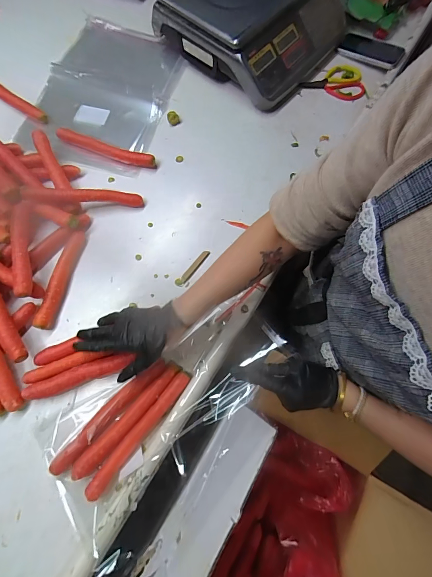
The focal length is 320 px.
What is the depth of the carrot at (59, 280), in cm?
54.1
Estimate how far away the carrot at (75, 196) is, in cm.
56.0
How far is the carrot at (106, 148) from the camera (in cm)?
63.4
